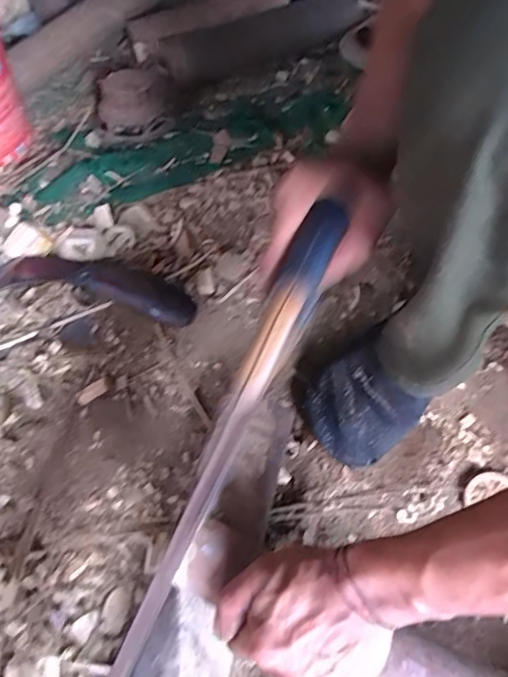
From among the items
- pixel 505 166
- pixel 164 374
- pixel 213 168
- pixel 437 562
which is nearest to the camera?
pixel 505 166

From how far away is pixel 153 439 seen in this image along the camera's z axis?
495mm

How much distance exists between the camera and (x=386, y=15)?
1.239 ft

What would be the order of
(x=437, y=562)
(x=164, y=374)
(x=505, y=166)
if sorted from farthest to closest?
(x=164, y=374) > (x=437, y=562) > (x=505, y=166)

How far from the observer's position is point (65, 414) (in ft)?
1.644

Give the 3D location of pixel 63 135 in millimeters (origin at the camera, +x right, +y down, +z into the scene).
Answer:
(-238, -254, 636)

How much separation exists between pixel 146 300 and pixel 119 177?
0.551ft

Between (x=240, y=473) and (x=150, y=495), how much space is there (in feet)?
0.327

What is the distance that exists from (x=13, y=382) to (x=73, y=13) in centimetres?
47.4

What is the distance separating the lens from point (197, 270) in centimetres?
56.9

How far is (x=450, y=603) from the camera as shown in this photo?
0.980 feet

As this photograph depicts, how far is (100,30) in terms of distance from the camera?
0.658 metres

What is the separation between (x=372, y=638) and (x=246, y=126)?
539mm

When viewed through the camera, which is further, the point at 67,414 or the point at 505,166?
the point at 67,414

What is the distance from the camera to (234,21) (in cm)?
69.5

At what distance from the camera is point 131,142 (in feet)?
2.000

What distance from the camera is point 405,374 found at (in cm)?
42.3

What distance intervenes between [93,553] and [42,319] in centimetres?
23.5

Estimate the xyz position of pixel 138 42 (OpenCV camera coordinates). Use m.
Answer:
(-0.152, -0.386, 0.664)

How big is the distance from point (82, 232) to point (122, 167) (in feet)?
0.303

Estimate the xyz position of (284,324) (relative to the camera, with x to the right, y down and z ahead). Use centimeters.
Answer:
(1.8, -0.9, 32.4)

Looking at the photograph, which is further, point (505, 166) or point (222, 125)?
point (222, 125)

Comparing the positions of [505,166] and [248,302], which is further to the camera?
[248,302]
